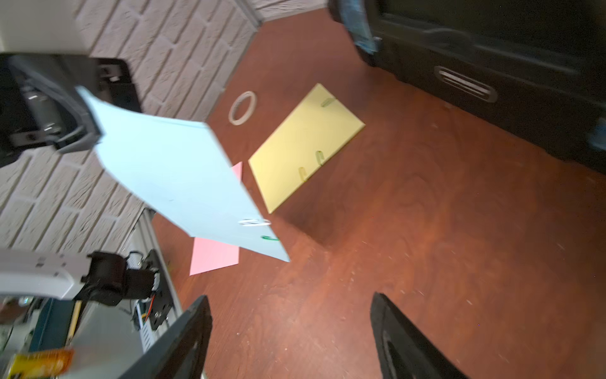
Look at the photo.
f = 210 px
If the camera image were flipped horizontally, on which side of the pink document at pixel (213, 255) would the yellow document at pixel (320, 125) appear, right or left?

left

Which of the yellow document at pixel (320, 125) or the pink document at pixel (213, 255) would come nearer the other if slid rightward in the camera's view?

the pink document

